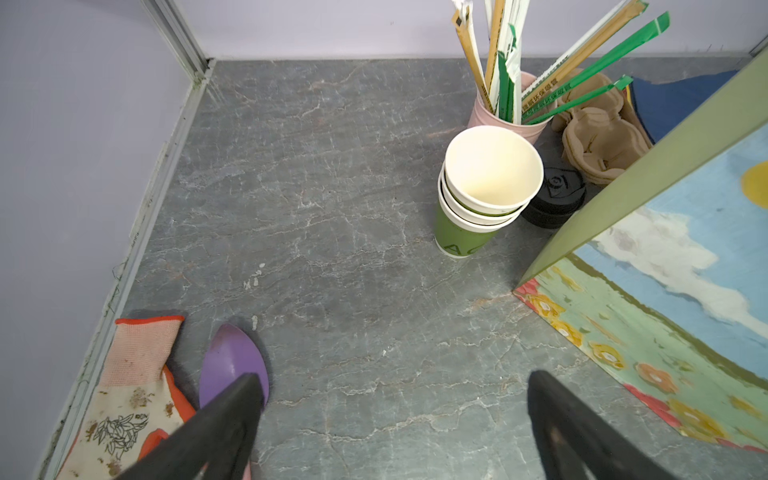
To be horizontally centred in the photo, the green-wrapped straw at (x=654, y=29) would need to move left.
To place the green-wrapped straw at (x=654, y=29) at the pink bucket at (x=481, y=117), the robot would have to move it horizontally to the left in the image.
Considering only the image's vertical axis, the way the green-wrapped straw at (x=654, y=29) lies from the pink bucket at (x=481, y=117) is up.
